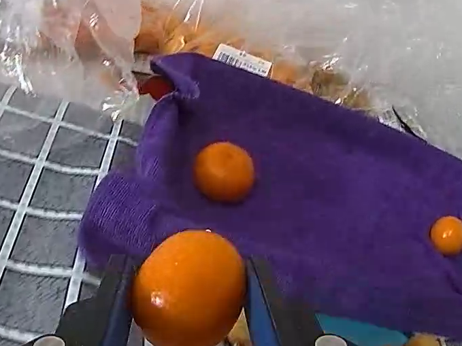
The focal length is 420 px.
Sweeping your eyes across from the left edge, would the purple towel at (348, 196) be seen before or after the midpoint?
after
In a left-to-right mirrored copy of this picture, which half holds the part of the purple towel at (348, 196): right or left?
left
